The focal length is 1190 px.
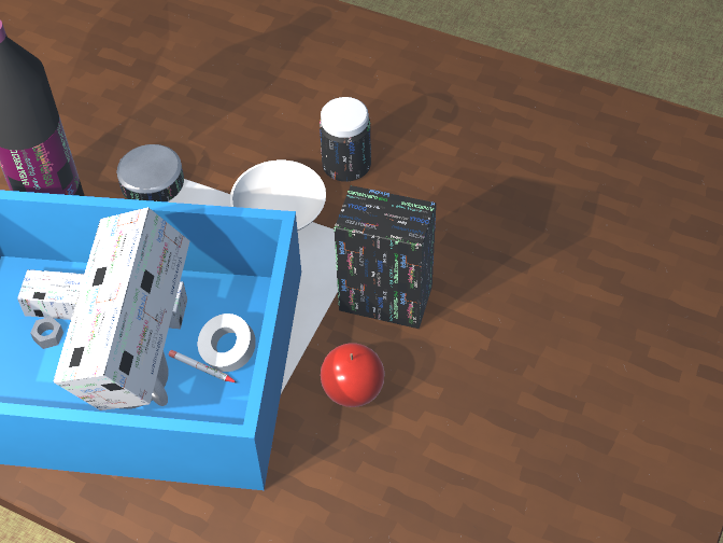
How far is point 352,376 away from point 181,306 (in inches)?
9.63

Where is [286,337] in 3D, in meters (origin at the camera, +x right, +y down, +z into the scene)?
(-0.088, 0.078, 1.399)

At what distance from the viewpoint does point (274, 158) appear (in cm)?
160.2

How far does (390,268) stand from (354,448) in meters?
0.206

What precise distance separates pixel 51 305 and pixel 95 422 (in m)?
0.249

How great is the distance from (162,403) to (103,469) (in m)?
0.097

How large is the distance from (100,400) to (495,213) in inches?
22.46

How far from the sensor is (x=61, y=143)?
1.453 meters

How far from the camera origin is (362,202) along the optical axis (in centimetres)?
134.3

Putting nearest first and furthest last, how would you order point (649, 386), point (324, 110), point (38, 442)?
1. point (38, 442)
2. point (649, 386)
3. point (324, 110)

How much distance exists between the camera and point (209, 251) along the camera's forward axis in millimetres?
1452

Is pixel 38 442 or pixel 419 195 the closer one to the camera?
pixel 38 442

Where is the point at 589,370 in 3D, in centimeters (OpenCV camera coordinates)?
(26.5, 11.5, 139.8)

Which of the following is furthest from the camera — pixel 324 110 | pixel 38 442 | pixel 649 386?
pixel 324 110

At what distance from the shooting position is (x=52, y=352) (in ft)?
4.661

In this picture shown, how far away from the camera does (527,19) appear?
285.3 centimetres

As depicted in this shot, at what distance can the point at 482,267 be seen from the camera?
1488mm

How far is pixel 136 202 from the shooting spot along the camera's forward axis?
55.33 inches

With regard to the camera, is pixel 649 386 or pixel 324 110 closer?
pixel 649 386

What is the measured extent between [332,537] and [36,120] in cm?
59.1

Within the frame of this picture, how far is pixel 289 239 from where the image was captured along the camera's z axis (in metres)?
1.367

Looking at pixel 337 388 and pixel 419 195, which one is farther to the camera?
pixel 419 195

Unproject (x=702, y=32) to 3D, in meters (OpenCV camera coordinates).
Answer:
(0.794, -0.556, 2.813)
